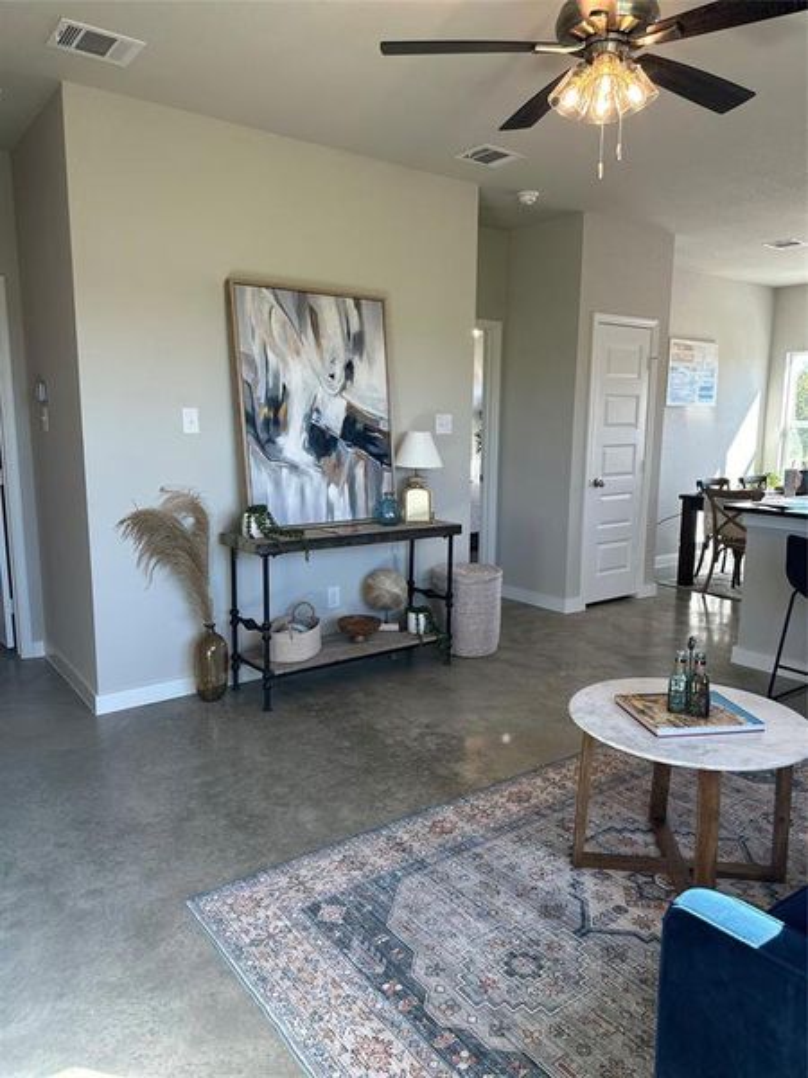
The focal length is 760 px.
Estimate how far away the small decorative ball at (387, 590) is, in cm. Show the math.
Opposite edges: (361, 590), (407, 590)
True size ≈ 26.4 cm
Size in pixels = 407 - 361 = 46 px
Depth = focal length · true size / size in pixels = 760 · 26.4 / 46 = 436.2 cm
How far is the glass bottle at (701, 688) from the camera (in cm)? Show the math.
Opposite edges: (700, 650), (700, 719)
True size ≈ 20.0 cm
Size in pixels = 719 - 650 = 69 px
Depth = focal length · true size / size in pixels = 760 · 20.0 / 69 = 220.3 cm
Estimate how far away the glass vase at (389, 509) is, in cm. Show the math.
Opposite edges: (387, 491), (387, 524)
True size ≈ 18.2 cm
Size in pixels = 524 - 491 = 33 px
Depth = focal length · true size / size in pixels = 760 · 18.2 / 33 = 419.2 cm
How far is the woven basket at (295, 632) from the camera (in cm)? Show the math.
Opposite edges: (297, 602), (297, 664)
True size ≈ 30.8 cm
Size in pixels = 664 - 602 = 62 px
Depth = focal length · true size / size in pixels = 760 · 30.8 / 62 = 377.5 cm
